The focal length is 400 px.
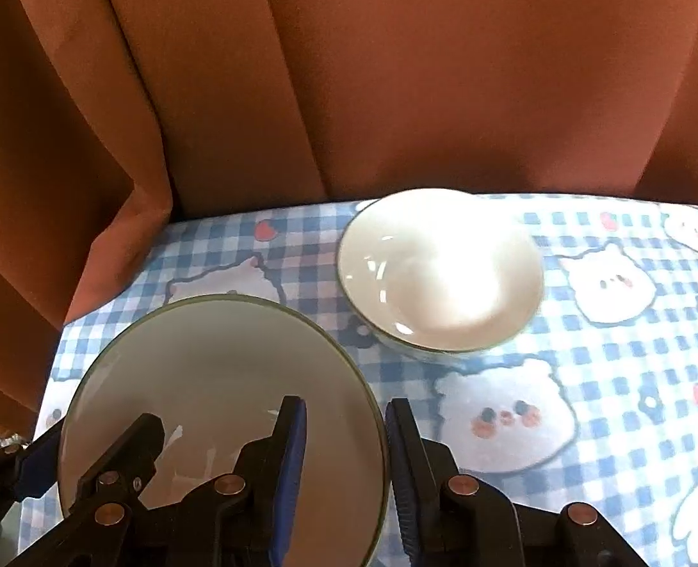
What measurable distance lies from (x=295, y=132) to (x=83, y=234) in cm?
26.6

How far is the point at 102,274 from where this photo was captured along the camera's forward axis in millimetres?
299

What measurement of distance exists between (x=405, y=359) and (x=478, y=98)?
0.207 m

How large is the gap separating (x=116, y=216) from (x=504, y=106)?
0.403 m

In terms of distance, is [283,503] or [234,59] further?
[234,59]

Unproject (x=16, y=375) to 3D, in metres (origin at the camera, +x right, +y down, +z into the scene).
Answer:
(-0.522, 0.133, 0.441)

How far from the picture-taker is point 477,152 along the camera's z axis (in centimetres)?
32.0

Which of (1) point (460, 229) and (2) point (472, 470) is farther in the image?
(1) point (460, 229)

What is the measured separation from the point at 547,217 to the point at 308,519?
33.2 cm

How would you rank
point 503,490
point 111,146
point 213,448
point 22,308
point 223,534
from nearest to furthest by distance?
point 223,534
point 213,448
point 503,490
point 111,146
point 22,308

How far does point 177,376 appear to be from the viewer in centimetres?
14.2

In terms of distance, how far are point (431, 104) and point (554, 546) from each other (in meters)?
0.293

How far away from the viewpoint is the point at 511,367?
0.254 metres

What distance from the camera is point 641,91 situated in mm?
245

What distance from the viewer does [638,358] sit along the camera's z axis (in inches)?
9.68

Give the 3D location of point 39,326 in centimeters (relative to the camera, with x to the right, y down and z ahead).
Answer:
(-36.9, 4.4, 36.2)

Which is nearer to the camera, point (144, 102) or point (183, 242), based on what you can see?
point (144, 102)

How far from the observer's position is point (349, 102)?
27.4 cm

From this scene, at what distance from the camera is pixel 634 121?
0.899 feet

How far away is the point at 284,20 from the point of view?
21.1 centimetres

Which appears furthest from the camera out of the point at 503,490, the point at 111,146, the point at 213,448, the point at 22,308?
the point at 22,308

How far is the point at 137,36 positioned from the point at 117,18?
0.020 metres

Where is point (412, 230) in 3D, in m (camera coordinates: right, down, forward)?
(0.043, -0.036, 0.263)
